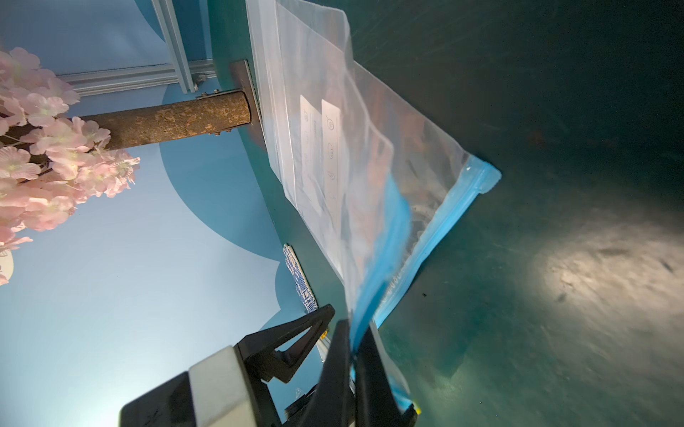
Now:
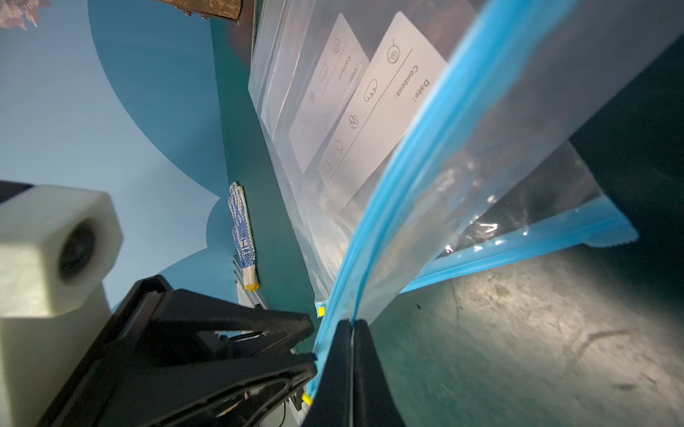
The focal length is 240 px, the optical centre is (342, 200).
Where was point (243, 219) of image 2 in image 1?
[299, 274]
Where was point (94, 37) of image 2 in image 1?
[169, 174]
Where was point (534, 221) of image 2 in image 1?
[448, 190]
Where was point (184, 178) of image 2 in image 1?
[247, 254]
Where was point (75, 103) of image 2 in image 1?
[165, 224]
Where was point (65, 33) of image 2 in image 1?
[151, 180]
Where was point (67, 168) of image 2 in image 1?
[168, 274]
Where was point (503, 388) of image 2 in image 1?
[497, 342]
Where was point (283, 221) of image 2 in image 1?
[322, 262]
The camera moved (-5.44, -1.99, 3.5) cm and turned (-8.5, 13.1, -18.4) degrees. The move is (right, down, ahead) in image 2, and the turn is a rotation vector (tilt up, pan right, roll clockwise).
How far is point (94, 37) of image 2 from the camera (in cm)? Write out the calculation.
Same point in image 1: (169, 174)
Lens distortion: small, but non-square pixels can throw off triangulation
Depth by eye ≈ 47.3 cm
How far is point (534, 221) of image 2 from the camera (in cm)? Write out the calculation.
Same point in image 1: (448, 190)
Lens distortion: small
Without the rotation = (448, 190) rotated by (8.5, -13.1, 18.4) degrees = (392, 180)
Shift in x = 392 − 534 = -142 px
Pixels from centre = 392 − 342 = 50 px
Depth = (focal length × move right − pixels from centre × move ahead) ÷ shift = (240 × (-5.44) − 50 × 3.5) ÷ (-142) = (-1305.6 − 175) ÷ (-142) = -1480.6 ÷ (-142) = 10.4 cm
